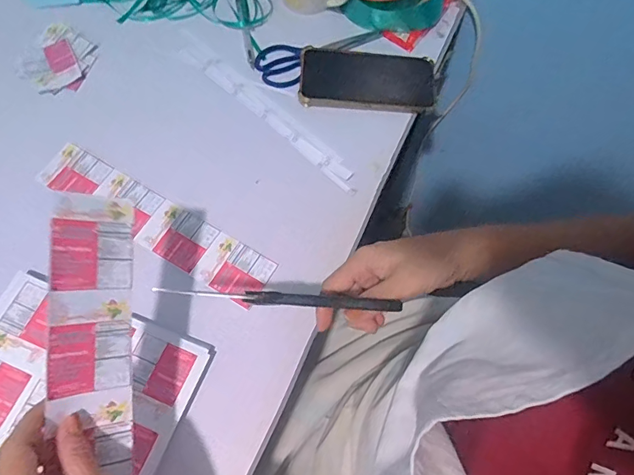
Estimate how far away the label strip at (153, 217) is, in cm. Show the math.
Edges: (55, 156), (262, 287)
Actual size across the view: about 26.8 cm
Size in pixels = sqrt((262 - 55)^2 + (287 - 156)^2) = 245 px
Focal length: about 440 px
Distance = focal length * actual size / size in pixels = 440 * 26.8 / 245 = 48.1 cm
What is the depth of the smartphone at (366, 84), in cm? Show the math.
Edges: (300, 76), (435, 85)
Actual size across the view: about 16.6 cm
Size in pixels = sqrt((435 - 300)^2 + (85 - 76)^2) = 135 px
Distance = focal length * actual size / size in pixels = 440 * 16.6 / 135 = 54.1 cm
